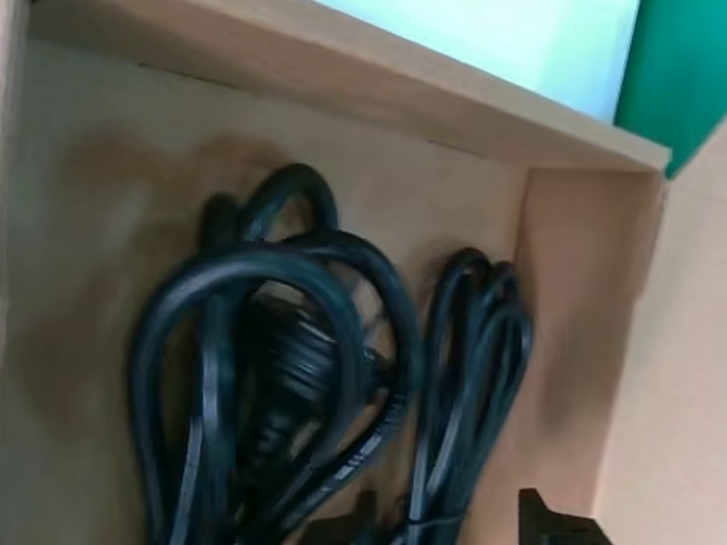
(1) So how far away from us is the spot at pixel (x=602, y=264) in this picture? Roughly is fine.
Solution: Its depth is about 20 cm.
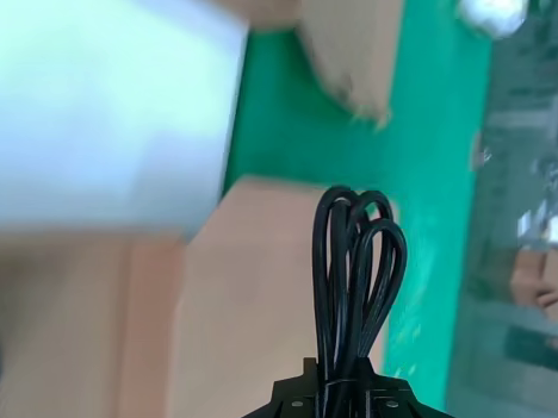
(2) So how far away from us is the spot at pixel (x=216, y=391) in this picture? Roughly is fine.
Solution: Its depth is about 33 cm.
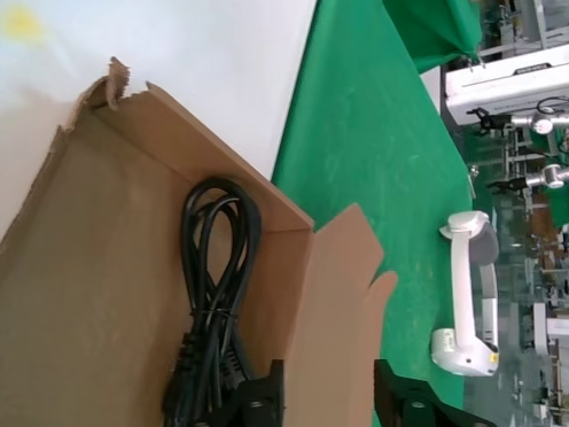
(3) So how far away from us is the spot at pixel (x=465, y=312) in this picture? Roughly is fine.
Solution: Its depth is about 67 cm.
